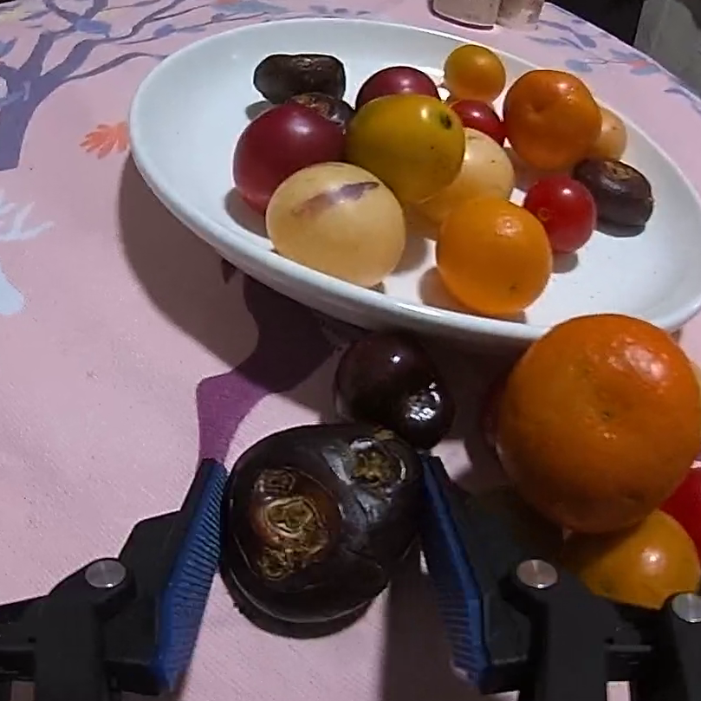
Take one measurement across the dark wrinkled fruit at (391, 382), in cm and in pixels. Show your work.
Real span ≈ 3.1 cm
Endpoints: (339, 361), (454, 409)
Apparent span = sqrt((454 - 339)^2 + (409 - 361)^2) = 125 px
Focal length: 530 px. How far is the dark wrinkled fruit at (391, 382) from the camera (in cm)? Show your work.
Depth = focal length * real span / apparent span = 530 * 3.1 / 125 = 13.1 cm
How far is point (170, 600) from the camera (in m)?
0.07
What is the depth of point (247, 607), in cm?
11.0
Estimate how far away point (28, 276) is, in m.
0.17
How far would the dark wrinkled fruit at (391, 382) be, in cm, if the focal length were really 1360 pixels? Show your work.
Depth = focal length * real span / apparent span = 1360 * 3.1 / 125 = 33.7 cm
